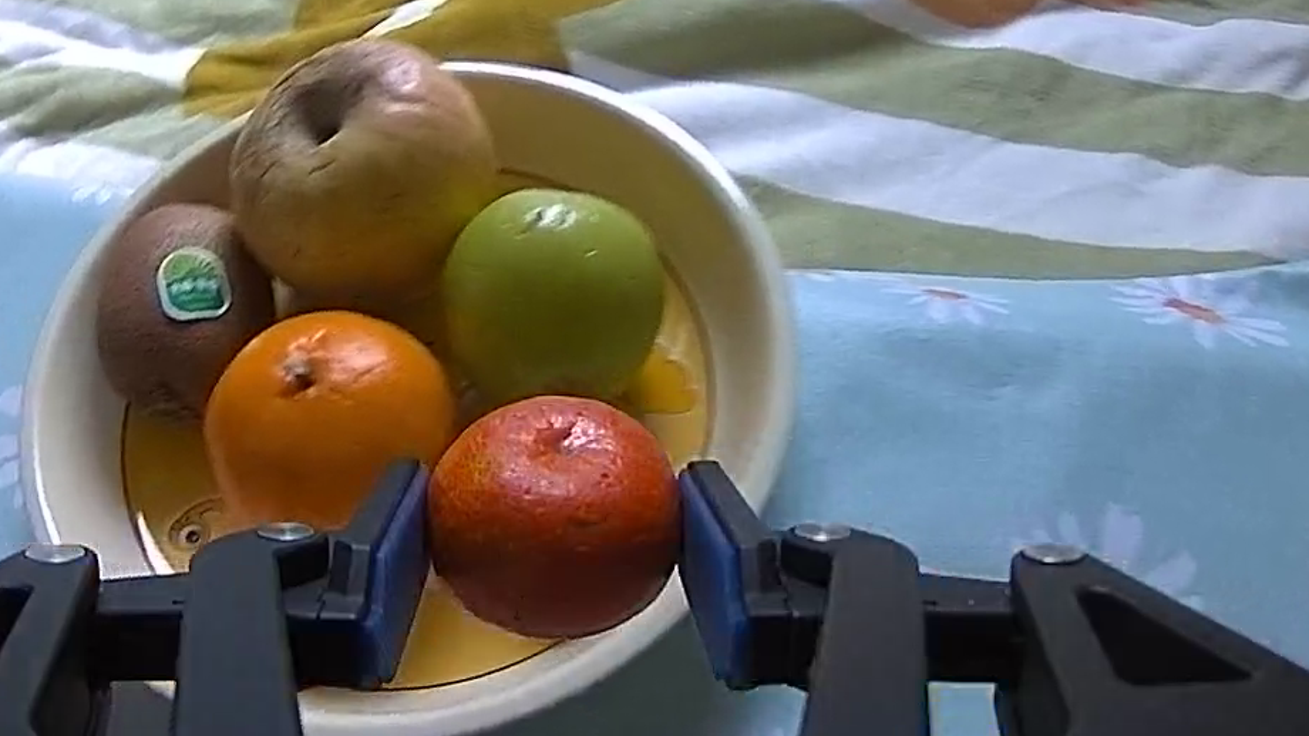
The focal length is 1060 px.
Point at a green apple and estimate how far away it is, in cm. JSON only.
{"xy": [549, 279], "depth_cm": 24.1}
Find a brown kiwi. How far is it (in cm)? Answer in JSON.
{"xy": [178, 292], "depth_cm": 26.2}
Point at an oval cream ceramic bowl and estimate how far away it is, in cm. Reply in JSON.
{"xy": [566, 131], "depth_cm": 30.4}
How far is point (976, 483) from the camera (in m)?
0.248
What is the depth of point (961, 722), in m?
0.197
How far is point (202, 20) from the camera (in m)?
0.716
